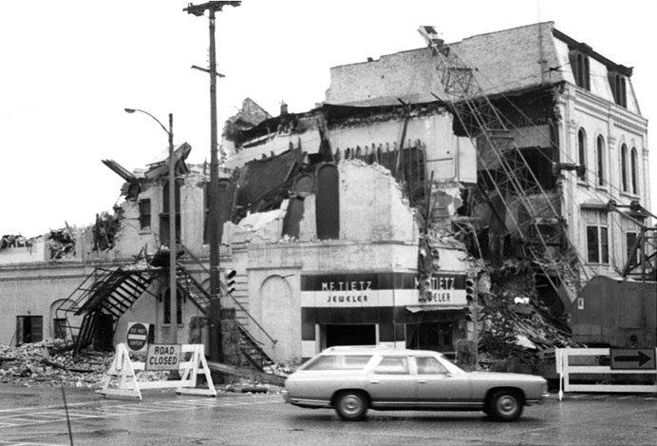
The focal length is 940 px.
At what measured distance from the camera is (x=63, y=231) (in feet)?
146

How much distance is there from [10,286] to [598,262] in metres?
27.8

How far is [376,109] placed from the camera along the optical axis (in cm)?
4606

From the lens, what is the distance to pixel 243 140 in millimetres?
52250

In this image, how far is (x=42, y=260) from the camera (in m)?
43.3

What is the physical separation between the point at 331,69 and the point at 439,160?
12304 mm

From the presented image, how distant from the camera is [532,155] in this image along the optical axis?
147ft

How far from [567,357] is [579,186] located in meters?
21.9

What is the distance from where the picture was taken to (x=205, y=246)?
126 ft

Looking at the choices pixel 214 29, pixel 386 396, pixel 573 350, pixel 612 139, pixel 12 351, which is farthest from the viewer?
pixel 612 139

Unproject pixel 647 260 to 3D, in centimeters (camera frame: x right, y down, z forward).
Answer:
(891, 104, 2622)

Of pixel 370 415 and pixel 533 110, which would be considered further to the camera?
pixel 533 110

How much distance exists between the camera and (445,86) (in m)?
46.3

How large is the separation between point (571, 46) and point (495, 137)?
21.1 feet

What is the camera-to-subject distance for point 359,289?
33406 mm

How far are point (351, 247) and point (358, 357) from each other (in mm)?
15170

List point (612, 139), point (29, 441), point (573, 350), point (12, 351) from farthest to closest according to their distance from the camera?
point (612, 139), point (12, 351), point (573, 350), point (29, 441)

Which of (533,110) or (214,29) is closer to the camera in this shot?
(214,29)

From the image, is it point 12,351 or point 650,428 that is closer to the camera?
point 650,428

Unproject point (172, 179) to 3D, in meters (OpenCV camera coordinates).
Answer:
(-5.01, -1.40, 30.09)

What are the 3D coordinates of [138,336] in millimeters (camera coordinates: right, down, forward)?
(-4971, 2951, 24484)

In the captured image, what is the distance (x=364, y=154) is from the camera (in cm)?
4612

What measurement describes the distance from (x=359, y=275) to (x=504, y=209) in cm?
1309
